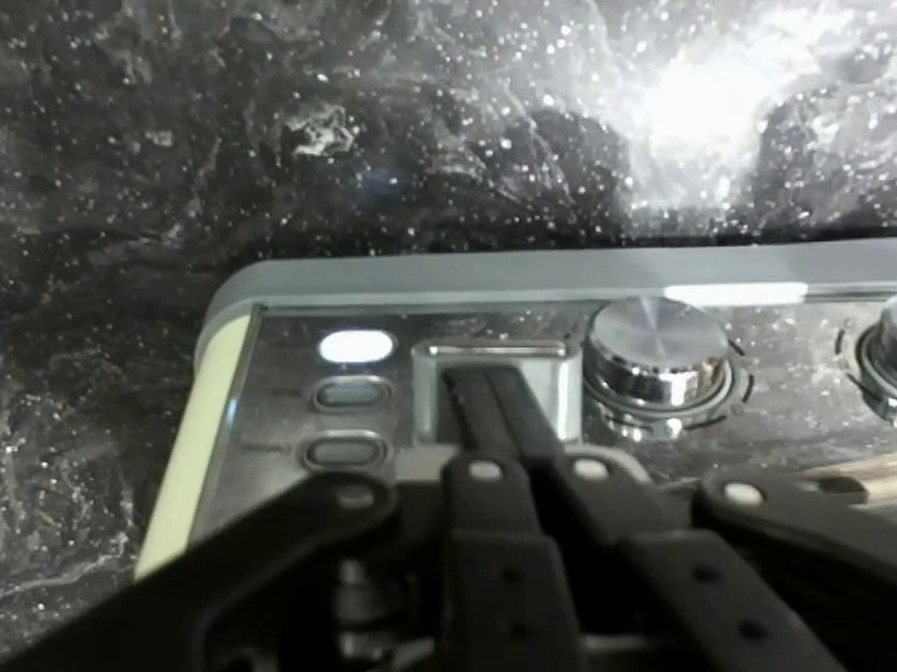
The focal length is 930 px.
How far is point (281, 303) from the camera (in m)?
0.225
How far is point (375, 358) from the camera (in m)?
0.207
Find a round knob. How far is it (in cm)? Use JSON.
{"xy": [657, 353], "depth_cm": 19.0}
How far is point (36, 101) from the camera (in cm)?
23.4
